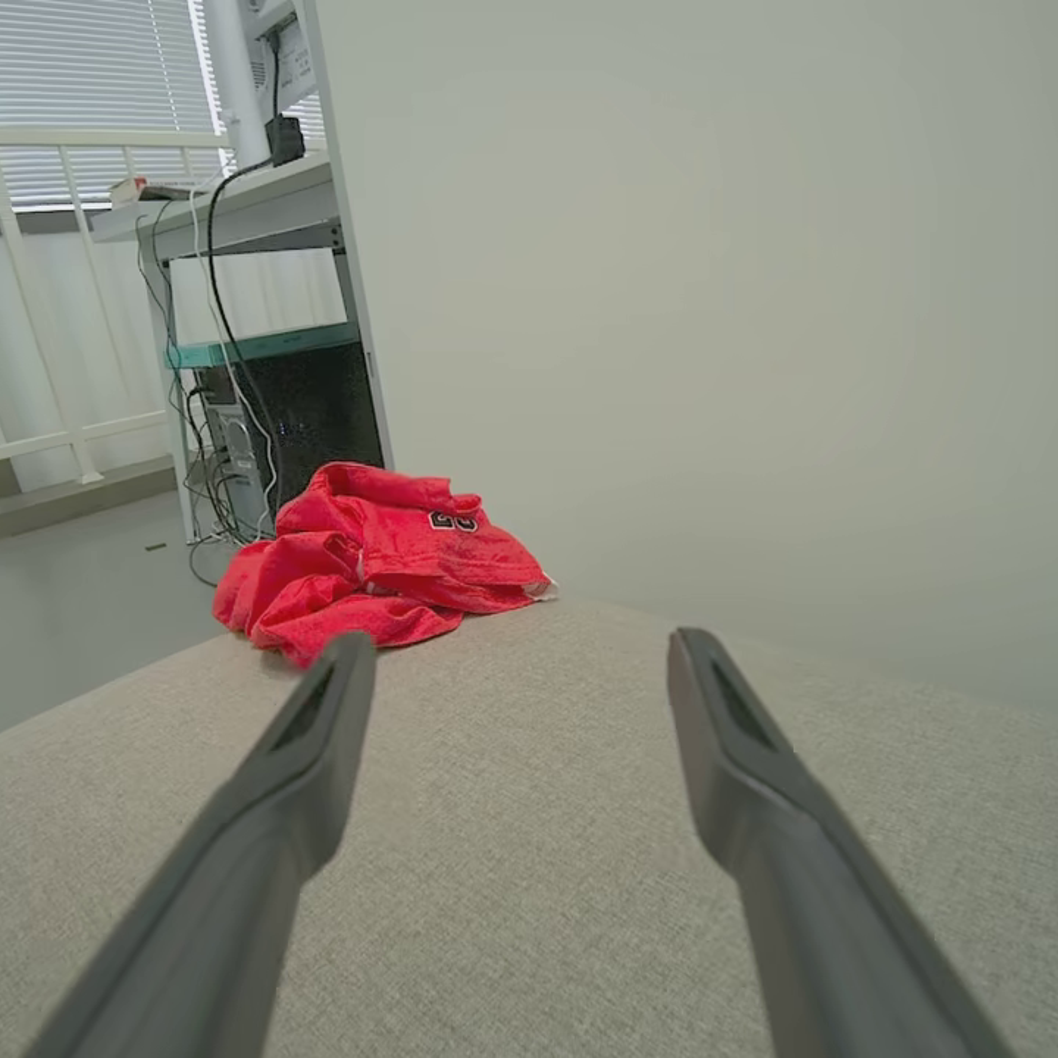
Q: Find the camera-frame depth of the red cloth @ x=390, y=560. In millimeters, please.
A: ~478 millimeters
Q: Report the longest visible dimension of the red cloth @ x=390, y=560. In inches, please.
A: ~8.5 inches
